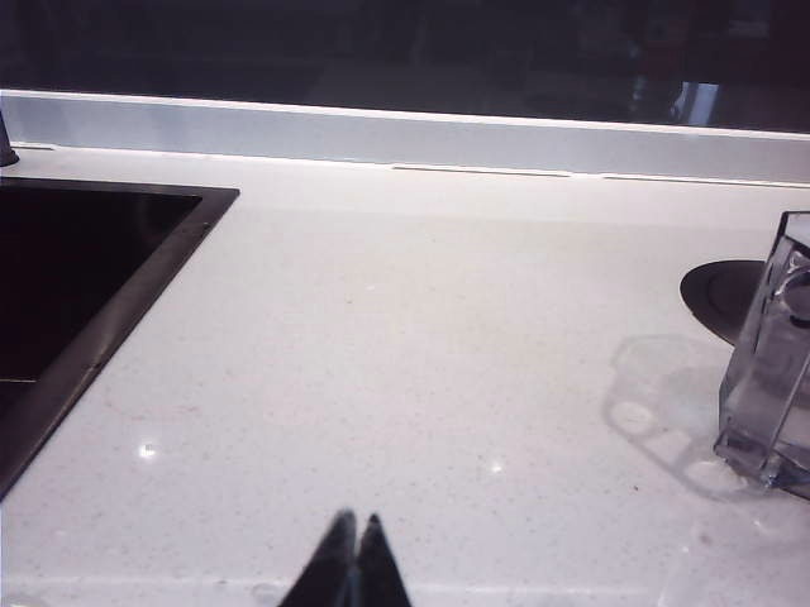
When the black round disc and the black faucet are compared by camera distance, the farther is the black faucet.
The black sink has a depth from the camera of 39.8 centimeters.
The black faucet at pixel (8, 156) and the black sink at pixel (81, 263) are 28.3 centimeters apart.
